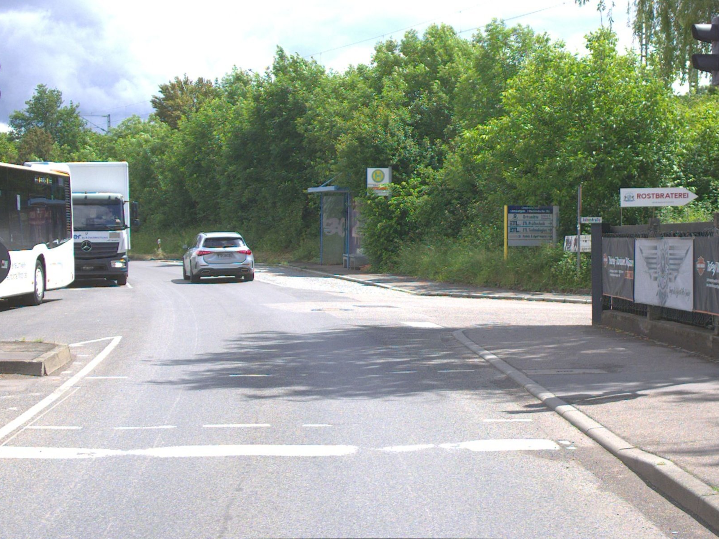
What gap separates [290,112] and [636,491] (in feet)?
191

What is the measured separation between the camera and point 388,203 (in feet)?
164

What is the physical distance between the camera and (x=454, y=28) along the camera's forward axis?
177 feet

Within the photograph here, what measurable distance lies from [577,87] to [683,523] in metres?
32.0

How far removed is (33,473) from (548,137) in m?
32.2

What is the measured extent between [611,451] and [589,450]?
0.15 metres

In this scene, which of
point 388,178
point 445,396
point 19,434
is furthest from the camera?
point 388,178

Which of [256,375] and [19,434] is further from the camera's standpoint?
[256,375]

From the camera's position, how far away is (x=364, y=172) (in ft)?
167

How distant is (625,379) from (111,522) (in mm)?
7389

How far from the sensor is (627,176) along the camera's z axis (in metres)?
40.1

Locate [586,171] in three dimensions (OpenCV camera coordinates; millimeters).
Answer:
(5914, -2543, 40124)

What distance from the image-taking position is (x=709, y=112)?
46.4 metres

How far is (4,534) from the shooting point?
774 cm

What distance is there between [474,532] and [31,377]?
8.31 meters

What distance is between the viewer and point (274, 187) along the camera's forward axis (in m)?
69.5

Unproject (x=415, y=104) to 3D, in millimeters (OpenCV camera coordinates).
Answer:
(1912, -5591, 52629)

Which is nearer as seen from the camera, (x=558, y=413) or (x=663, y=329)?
(x=558, y=413)

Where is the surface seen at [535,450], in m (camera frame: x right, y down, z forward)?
(1.19, 1.22, 10.44)

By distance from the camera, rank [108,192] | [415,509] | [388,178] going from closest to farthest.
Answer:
[415,509] < [108,192] < [388,178]

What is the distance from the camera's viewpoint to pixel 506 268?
40305 millimetres

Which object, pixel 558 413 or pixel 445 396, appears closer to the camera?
pixel 558 413

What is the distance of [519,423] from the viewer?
1186 centimetres
